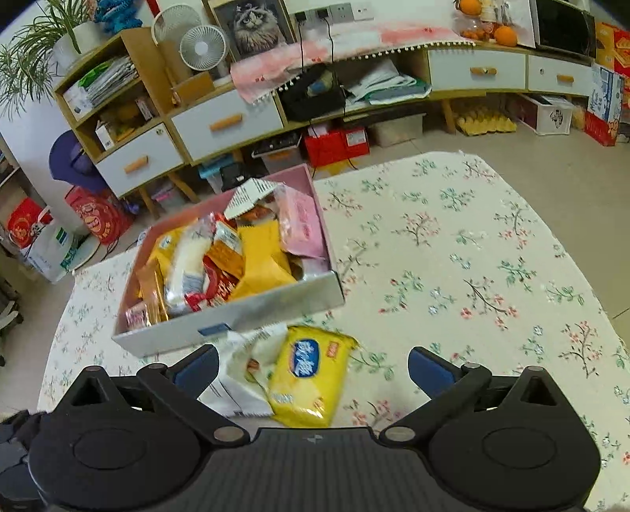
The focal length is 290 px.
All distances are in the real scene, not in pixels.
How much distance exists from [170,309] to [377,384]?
21.7 centimetres

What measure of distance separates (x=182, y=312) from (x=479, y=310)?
0.283m

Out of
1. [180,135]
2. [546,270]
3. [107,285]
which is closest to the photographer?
[546,270]

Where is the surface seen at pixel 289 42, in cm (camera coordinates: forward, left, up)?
(84.8, 10.4, 89.9)

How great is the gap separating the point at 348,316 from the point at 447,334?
0.087 metres

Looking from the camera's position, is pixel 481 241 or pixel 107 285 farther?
pixel 107 285

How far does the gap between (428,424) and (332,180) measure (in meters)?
0.379

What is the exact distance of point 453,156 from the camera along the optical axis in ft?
1.205

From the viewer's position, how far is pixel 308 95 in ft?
2.650

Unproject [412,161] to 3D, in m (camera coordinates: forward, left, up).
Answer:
(0.382, -0.139, 0.168)

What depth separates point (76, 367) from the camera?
307 millimetres

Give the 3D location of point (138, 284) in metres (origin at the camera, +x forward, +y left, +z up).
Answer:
(0.321, 0.225, -0.008)

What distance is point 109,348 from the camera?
31.2 cm

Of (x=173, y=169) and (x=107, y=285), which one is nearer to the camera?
(x=107, y=285)

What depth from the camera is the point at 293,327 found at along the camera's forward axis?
0.784ft

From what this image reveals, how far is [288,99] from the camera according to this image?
0.823m

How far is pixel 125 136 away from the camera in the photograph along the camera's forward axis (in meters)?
0.845

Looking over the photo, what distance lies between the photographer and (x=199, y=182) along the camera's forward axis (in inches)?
43.37

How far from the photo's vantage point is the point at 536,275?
222 mm

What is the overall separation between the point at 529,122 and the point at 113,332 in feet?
5.078

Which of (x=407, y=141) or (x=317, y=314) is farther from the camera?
(x=407, y=141)

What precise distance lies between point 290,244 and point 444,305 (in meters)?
0.147

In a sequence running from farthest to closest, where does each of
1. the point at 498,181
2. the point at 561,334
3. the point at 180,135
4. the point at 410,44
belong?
the point at 180,135, the point at 410,44, the point at 498,181, the point at 561,334
